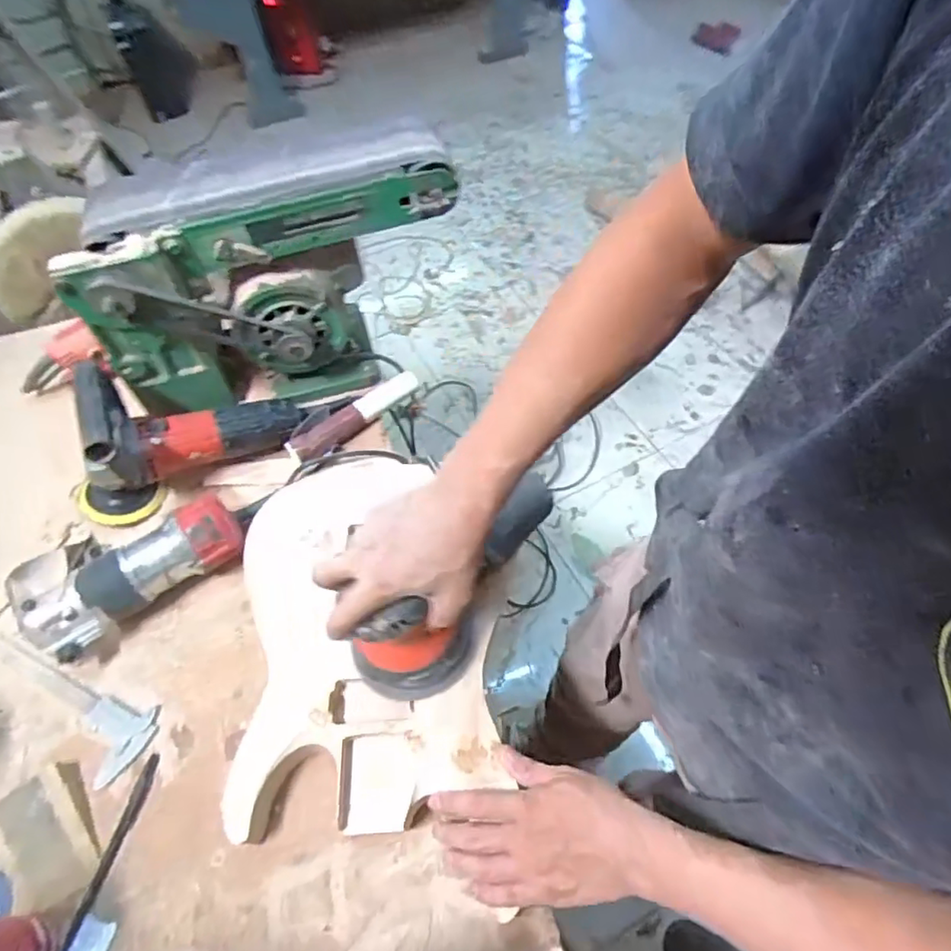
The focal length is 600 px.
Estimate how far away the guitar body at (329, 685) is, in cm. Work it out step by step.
Endpoints: (360, 458), (360, 836)
Actual span ≈ 39.9 cm
Span in pixels = 836 - 458 = 378 px
Depth = focal length × actual span / span in pixels = 600 × 39.9 / 378 = 63.3 cm
